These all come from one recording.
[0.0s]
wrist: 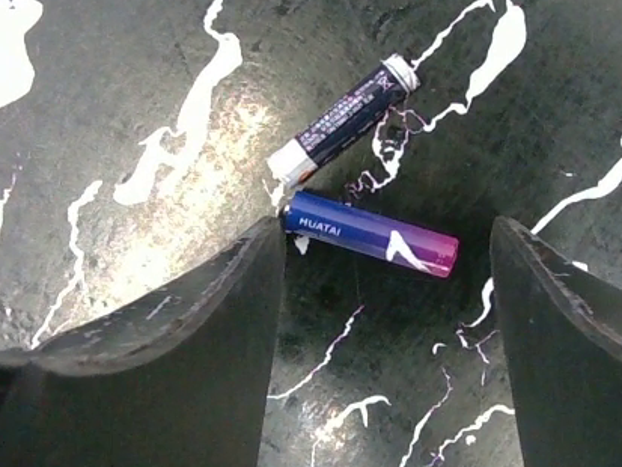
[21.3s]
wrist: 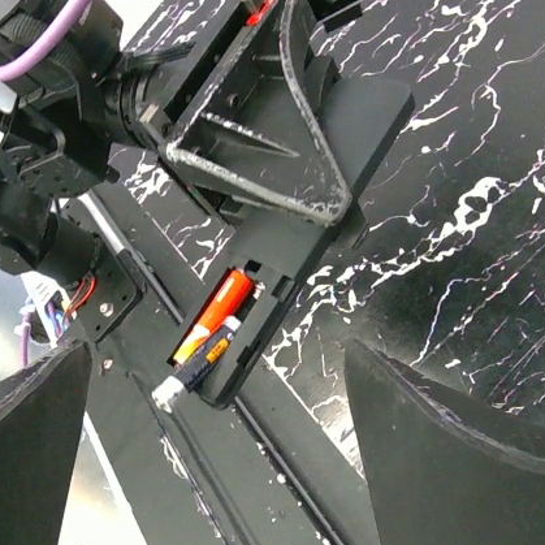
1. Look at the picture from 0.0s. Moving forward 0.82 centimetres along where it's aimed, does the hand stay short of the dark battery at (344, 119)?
Yes.
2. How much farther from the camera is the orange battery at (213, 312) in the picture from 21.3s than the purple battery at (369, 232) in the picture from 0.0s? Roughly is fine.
5 centimetres.
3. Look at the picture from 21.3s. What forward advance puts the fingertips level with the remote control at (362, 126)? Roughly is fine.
10 centimetres.
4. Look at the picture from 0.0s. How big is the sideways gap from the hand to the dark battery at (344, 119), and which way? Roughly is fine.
1 centimetre left.
